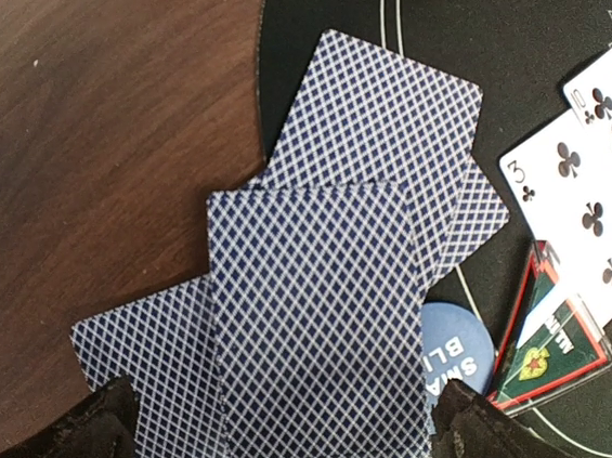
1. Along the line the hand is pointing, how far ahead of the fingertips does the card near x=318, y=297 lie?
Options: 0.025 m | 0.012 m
0.025 m
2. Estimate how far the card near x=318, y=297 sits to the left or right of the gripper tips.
0.010 m right.
